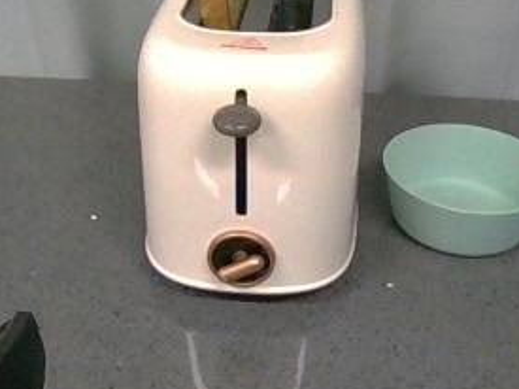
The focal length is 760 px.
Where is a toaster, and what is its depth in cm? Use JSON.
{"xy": [251, 110], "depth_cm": 38.3}
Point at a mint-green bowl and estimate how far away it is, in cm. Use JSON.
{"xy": [468, 186], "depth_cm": 58.6}
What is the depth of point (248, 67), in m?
0.390
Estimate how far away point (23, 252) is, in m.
0.512
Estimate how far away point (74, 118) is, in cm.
68.9
